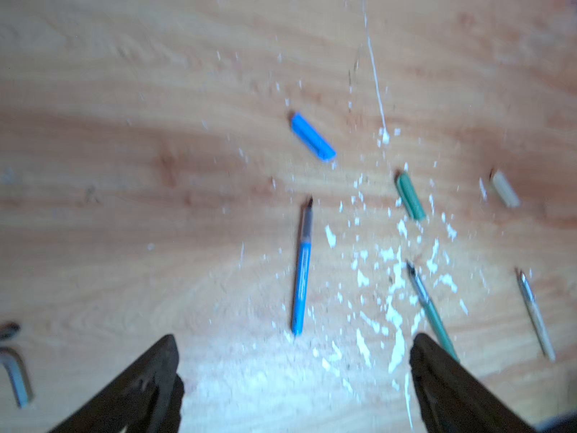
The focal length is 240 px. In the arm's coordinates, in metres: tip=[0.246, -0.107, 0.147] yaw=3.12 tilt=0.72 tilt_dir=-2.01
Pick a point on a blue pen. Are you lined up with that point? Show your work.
Blue pen: at (301, 275)
Spot straight below the gripper: (240, 296)
Error right in the image ≈ 0.056 m
Error up in the image ≈ 0.016 m
Image right, in the arm's axes = (cos(yaw), sin(yaw)) = (cos(3.12), sin(3.12)) = (-1.000, 0.022)
Image up, in the arm's axes = (-sin(yaw), cos(yaw)) = (-0.022, -1.000)
Move = error right * image right + error up * image up = 0.056 * (-1.000, 0.022) + 0.016 * (-0.022, -1.000) = (-0.056, -0.015) m
Goal = tip + move = (0.246, -0.107) + (-0.056, -0.015) = (0.190, -0.122) m
Distance to move = sqrt((-0.056)^2 + (-0.015)^2) = 0.058 m
Lined up (within 0.02 m)? 0.058 >= 0.02, so no
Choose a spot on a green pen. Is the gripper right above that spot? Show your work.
Green pen: at (429, 307)
Spot straight below the gripper: (240, 296)
Error right in the image ≈ 0.214 m
Error up in the image ≈ -0.021 m
Image right, in the arm's axes = (cos(yaw), sin(yaw)) = (cos(3.12), sin(3.12)) = (-1.000, 0.022)
Image up, in the arm's axes = (-sin(yaw), cos(yaw)) = (-0.022, -1.000)
Move = error right * image right + error up * image up = 0.214 * (-1.000, 0.022) + (-0.021) * (-0.022, -1.000) = (-0.214, 0.026) m
Goal = tip + move = (0.246, -0.107) + (-0.214, 0.026) = (0.032, -0.081) m
Distance to move = sqrt((-0.214)^2 + 0.026^2) = 0.216 m
Lined up (within 0.02 m)? 0.216 >= 0.02, so no
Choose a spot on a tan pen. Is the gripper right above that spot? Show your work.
Tan pen: at (536, 315)
Spot straight below the gripper: (240, 296)
Error right in the image ≈ 0.411 m
Error up in the image ≈ -0.045 m
Image right, in the arm's axes = (cos(yaw), sin(yaw)) = (cos(3.12), sin(3.12)) = (-1.000, 0.022)
Image up, in the arm's axes = (-sin(yaw), cos(yaw)) = (-0.022, -1.000)
Move = error right * image right + error up * image up = 0.411 * (-1.000, 0.022) + (-0.045) * (-0.022, -1.000) = (-0.410, 0.054) m
Goal = tip + move = (0.246, -0.107) + (-0.410, 0.054) = (-0.164, -0.053) m
Distance to move = sqrt((-0.410)^2 + 0.054^2) = 0.414 m
Lined up (within 0.02 m)? 0.414 >= 0.02, so no
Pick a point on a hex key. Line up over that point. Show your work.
Hex key: at (12, 371)
Spot straight below the gripper: (240, 296)
Error right in the image ≈ -0.148 m
Error up in the image ≈ -0.037 m
Image right, in the arm's axes = (cos(yaw), sin(yaw)) = (cos(3.12), sin(3.12)) = (-1.000, 0.022)
Image up, in the arm's axes = (-sin(yaw), cos(yaw)) = (-0.022, -1.000)
Move = error right * image right + error up * image up = -0.148 * (-1.000, 0.022) + (-0.037) * (-0.022, -1.000) = (0.149, 0.034) m
Goal = tip + move = (0.246, -0.107) + (0.149, 0.034) = (0.395, -0.073) m
Distance to move = sqrt(0.149^2 + 0.034^2) = 0.153 m
Lined up already (within 0.02 m)? 0.153 >= 0.02, so no
